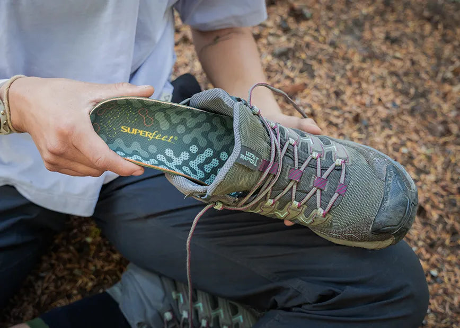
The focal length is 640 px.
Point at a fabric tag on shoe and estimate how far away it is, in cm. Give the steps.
Pixel: (249, 158)
Opposite edges: (240, 151), (259, 165)
Span in the image = √((259 − 240)² + (165 − 151)²) = 24 px
True span ≈ 2.3 cm
Depth = focal length × true span ÷ span in the image = 640 × 2.3 ÷ 24 = 61.3 cm
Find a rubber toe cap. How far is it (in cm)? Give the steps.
Pixel: (396, 205)
Opposite edges: (395, 243), (401, 166)
Span in the image = √((401 − 395)² + (243 − 166)²) = 77 px
True span ≈ 8.1 cm
Depth = focal length × true span ÷ span in the image = 640 × 8.1 ÷ 77 = 67.3 cm
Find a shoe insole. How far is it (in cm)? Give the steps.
Pixel: (166, 136)
Opposite edges: (89, 115), (230, 153)
Span in the image = √((230 − 89)² + (153 − 115)²) = 146 px
True span ≈ 15.5 cm
Depth = focal length × true span ÷ span in the image = 640 × 15.5 ÷ 146 = 67.9 cm
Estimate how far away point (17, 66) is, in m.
0.66
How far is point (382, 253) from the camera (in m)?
0.70
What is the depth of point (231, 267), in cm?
71.8
